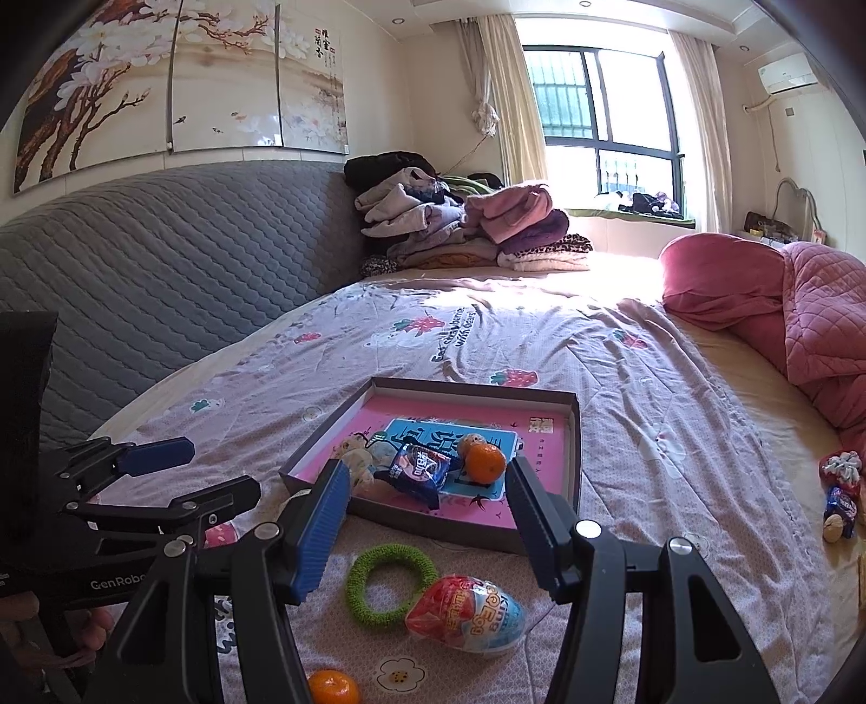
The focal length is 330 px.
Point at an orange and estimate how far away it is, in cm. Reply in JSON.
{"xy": [485, 460], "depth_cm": 31.8}
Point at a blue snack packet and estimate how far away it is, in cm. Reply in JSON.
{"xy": [419, 470], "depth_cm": 31.0}
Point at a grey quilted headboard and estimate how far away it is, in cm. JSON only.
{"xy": [157, 269], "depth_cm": 60.0}
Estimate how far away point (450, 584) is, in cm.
19.0
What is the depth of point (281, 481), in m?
0.359
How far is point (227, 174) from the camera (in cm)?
77.1
